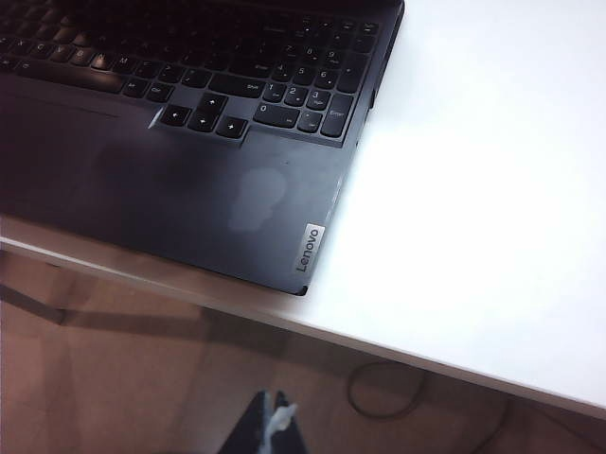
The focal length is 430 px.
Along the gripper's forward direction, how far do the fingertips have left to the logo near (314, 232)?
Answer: 141 mm forward.
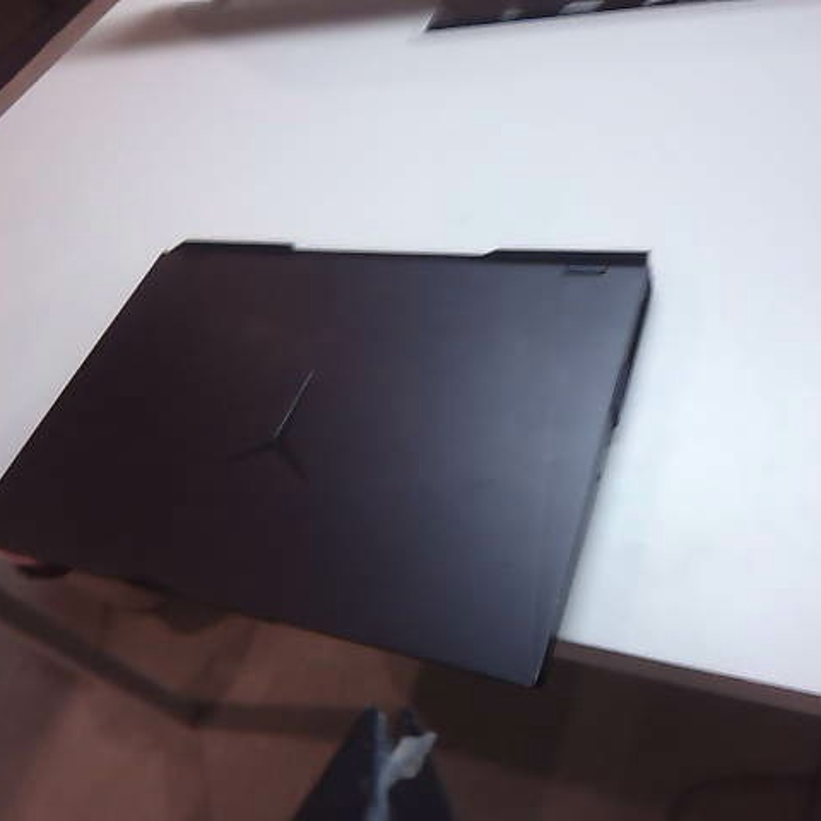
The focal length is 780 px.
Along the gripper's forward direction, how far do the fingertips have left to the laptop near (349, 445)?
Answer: 290 mm forward.
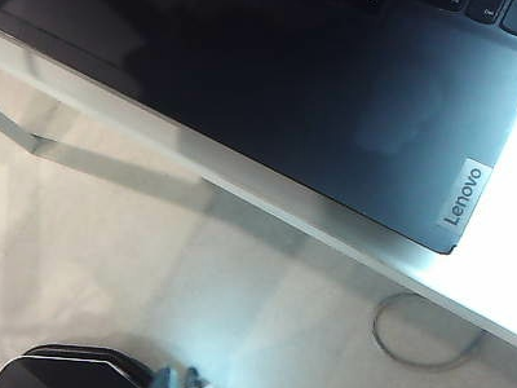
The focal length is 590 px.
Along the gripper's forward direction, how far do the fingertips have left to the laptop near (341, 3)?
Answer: 215 mm forward.
